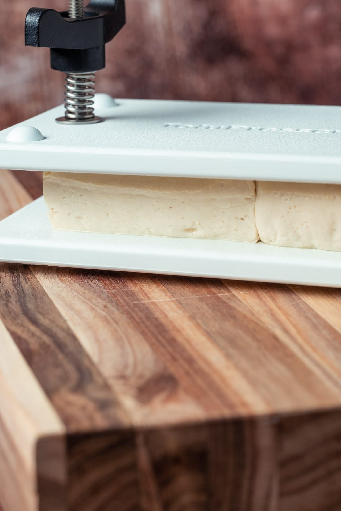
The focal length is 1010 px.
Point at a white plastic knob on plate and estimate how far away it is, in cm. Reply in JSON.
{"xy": [24, 134], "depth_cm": 38.9}
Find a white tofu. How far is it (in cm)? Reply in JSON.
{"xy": [152, 206], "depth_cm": 39.5}
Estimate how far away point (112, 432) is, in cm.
31.1
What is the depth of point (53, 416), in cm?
31.6
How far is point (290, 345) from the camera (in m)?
0.35
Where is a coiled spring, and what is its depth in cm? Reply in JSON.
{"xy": [79, 97], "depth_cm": 43.1}
